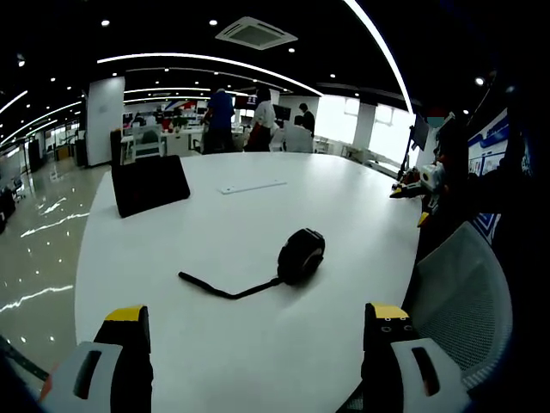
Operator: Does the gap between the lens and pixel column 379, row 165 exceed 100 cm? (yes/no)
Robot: yes
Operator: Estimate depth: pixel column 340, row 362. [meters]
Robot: 0.173 m
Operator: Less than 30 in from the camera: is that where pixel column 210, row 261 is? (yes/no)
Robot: yes
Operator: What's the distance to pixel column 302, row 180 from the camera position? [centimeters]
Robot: 83.1 cm
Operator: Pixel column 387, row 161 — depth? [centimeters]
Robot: 420.7 cm
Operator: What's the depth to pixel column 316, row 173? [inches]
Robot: 39.7 in
